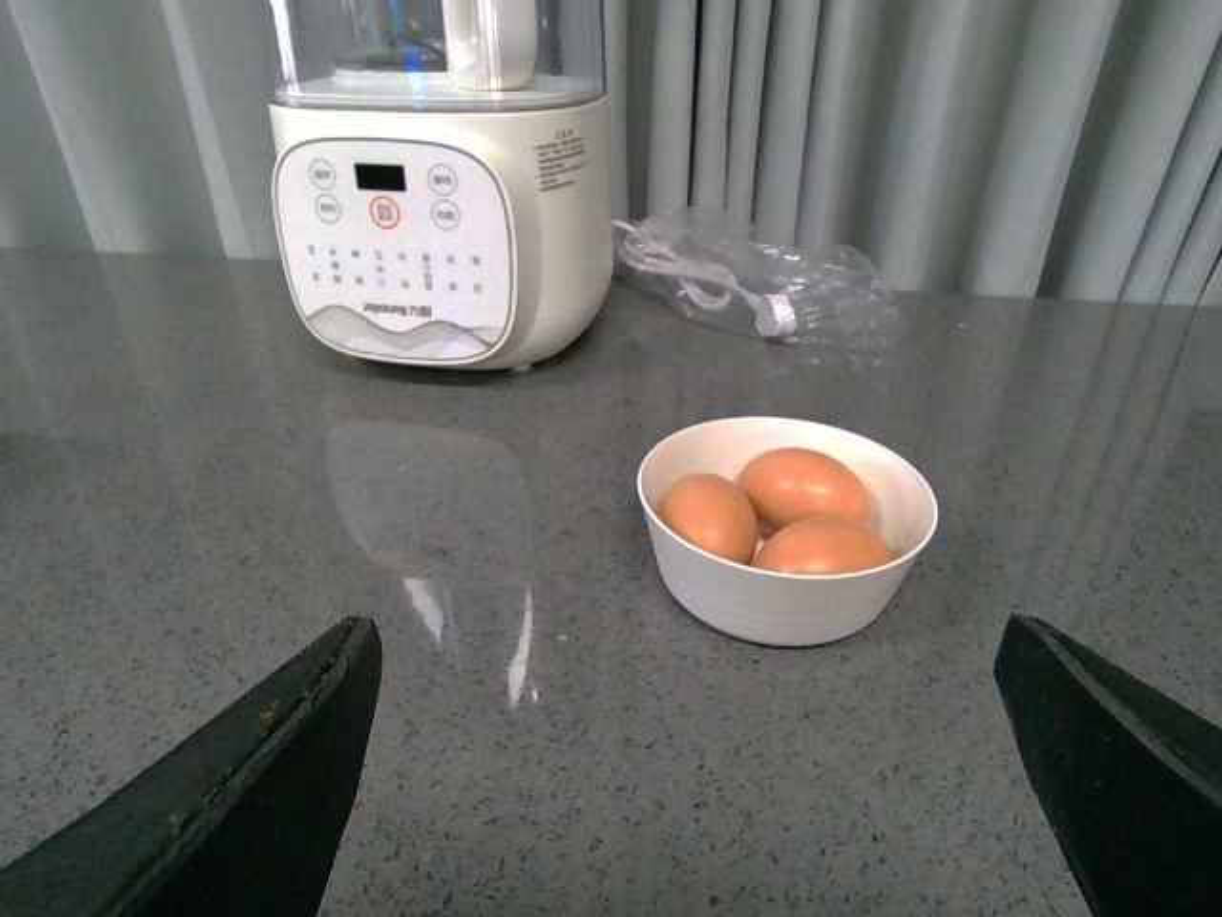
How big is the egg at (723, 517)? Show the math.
Physical size ~ 4.0 cm
Edges: (666, 492), (757, 533)
Apparent size = sqrt((757 - 666)**2 + (533 - 492)**2) = 100 px
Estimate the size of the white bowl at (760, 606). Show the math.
Physical size ~ 10.6 cm
Edges: (650, 531), (932, 531)
Apparent size = 932 - 650 = 282 px
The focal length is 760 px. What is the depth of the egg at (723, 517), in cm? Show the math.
Depth = focal length * physical size / apparent size = 760 * 4.0 / 100 = 30.4 cm
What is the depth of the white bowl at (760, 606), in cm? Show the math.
Depth = focal length * physical size / apparent size = 760 * 10.6 / 282 = 28.6 cm
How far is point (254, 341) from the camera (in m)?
0.57
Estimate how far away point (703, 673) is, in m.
0.28
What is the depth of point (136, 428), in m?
0.45
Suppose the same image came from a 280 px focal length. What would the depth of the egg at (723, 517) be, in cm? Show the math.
Depth = focal length * physical size / apparent size = 280 * 4.0 / 100 = 11.2 cm
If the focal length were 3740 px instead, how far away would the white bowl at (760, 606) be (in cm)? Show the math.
Depth = focal length * physical size / apparent size = 3740 * 10.6 / 282 = 140.6 cm
